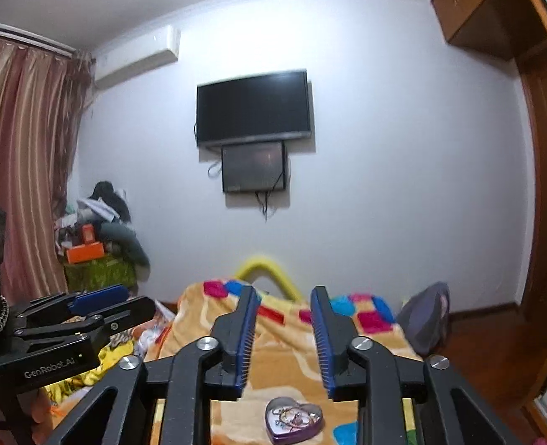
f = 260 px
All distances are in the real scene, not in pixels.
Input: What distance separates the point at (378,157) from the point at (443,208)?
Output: 55 cm
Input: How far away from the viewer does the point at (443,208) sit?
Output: 140 cm
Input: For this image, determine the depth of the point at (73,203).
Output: 177 cm
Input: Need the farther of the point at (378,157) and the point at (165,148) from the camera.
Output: the point at (165,148)
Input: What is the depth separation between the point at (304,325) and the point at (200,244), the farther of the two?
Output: 88 cm
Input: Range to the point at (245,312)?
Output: 9 cm
